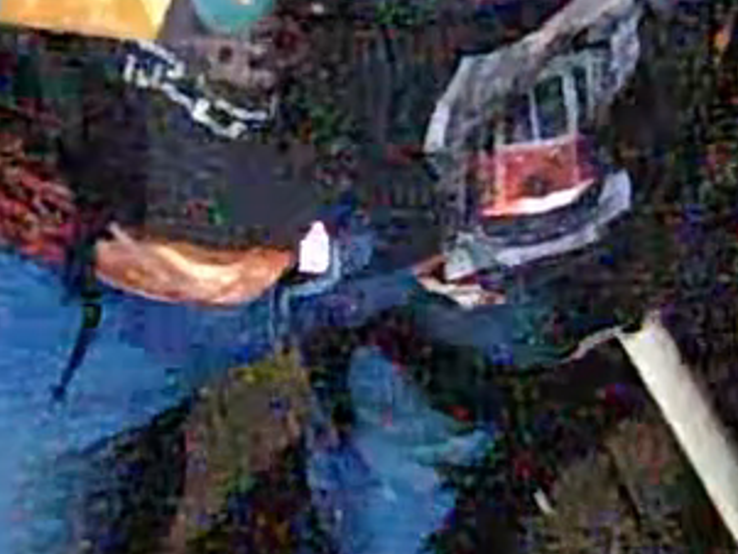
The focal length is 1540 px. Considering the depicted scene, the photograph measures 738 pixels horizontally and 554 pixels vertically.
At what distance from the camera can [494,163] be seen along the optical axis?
1.666ft

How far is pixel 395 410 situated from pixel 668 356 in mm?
115

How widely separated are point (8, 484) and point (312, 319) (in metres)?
0.132

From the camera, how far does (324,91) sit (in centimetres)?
43.1

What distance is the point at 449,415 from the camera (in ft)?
2.114

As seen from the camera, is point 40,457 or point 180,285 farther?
point 40,457

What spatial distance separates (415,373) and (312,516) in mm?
71

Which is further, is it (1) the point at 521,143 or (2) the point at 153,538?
(2) the point at 153,538

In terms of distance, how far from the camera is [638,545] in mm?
642

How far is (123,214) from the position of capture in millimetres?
526

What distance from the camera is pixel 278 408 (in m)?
0.634

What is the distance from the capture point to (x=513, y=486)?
646mm

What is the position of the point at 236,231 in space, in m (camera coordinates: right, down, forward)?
(-0.043, -0.015, 0.513)

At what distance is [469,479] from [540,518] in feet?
0.111

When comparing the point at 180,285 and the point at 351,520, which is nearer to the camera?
the point at 180,285

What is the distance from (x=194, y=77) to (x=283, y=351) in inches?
8.66

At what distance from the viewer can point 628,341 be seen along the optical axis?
635 mm

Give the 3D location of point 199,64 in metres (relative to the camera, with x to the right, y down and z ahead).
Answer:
(-0.046, -0.057, 0.422)

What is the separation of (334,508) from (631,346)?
13.8cm

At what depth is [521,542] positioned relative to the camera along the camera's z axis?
643 mm

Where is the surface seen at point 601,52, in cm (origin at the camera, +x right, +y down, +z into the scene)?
(7.5, -7.3, 49.4)
